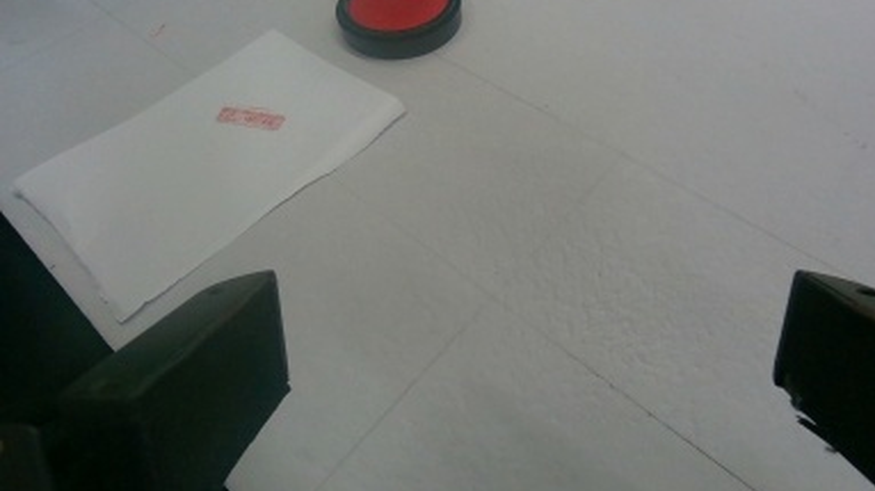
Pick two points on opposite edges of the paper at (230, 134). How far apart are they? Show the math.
Actual size ≈ 14.7 cm
Edges: (73, 248), (329, 64)
Size in the image = √((329 − 73)² + (248 − 64)²) = 315 px
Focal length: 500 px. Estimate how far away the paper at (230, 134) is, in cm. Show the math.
Distance = focal length × actual size / size in the image = 500 × 14.7 / 315 = 23.3 cm
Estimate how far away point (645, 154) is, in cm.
22.3
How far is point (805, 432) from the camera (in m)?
0.161
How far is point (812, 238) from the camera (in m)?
0.197
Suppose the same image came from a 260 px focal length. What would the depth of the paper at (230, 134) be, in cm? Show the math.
Distance = focal length × actual size / size in the image = 260 × 14.7 / 315 = 12.1 cm
